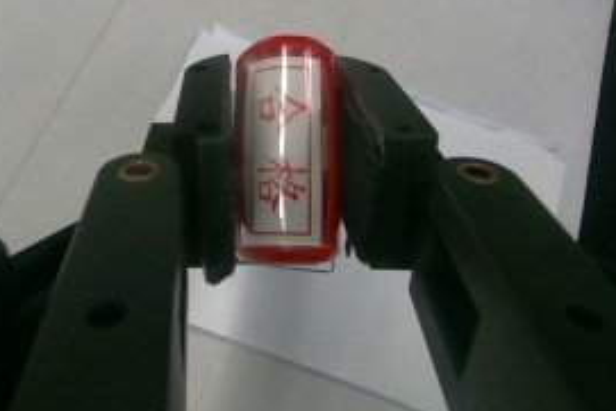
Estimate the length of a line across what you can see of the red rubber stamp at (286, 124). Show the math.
Real size ≈ 4.8 cm
Opposite edges: (286, 35), (286, 264)
Size in pixels = 264 - 35 = 229 px
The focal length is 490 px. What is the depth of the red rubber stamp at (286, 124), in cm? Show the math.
Distance from the camera = focal length * real size / size in pixels = 490 * 4.8 / 229 = 10.3 cm
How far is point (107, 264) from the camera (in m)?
0.061
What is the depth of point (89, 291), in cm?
5.7
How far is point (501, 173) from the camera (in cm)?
7.9
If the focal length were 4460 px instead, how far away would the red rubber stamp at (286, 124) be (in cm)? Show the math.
Distance from the camera = focal length * real size / size in pixels = 4460 * 4.8 / 229 = 93.5 cm
